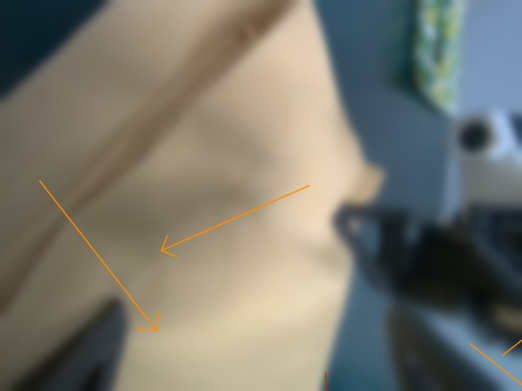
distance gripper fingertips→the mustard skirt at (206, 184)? 5.6 cm
